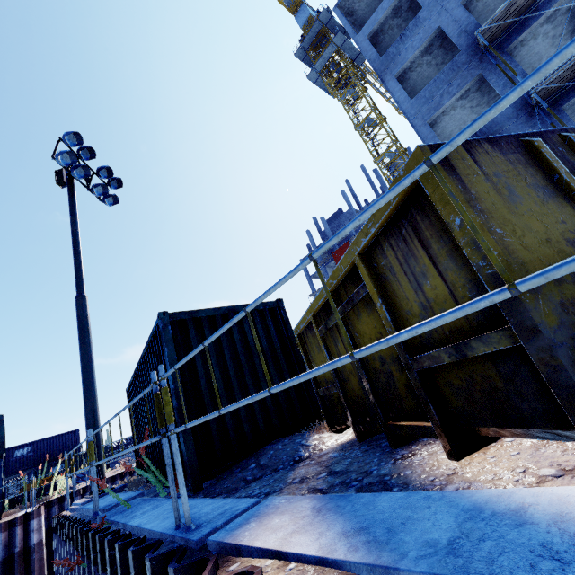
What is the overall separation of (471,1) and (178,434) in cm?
2361

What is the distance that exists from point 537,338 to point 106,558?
445 centimetres

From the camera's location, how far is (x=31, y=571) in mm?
11609

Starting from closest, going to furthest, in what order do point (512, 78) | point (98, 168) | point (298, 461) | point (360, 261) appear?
point (360, 261)
point (298, 461)
point (98, 168)
point (512, 78)

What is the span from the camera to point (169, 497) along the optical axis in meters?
4.27

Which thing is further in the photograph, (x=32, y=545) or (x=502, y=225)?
(x=32, y=545)

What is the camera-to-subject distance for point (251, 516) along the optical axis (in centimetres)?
218

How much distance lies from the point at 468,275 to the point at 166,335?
4247 millimetres

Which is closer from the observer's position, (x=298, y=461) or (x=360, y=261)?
(x=360, y=261)

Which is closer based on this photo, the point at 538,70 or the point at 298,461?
the point at 538,70

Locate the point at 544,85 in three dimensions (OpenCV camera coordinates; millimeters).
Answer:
(9897, -7756, 11055)

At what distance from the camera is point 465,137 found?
93 cm

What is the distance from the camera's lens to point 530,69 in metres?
15.7

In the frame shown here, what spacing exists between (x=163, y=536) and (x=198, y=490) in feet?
4.44

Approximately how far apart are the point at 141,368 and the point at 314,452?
4670mm

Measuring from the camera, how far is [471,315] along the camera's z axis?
1563mm

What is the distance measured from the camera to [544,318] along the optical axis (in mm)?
1210

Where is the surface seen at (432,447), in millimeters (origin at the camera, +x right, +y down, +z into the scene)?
(1156, 1278, 2291)

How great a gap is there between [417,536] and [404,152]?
115ft

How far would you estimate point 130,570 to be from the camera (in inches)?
96.7

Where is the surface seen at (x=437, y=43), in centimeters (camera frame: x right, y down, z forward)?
(877, -1430, 1686)

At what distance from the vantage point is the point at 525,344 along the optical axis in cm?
126

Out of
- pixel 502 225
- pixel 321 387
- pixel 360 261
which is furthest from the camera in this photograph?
pixel 321 387
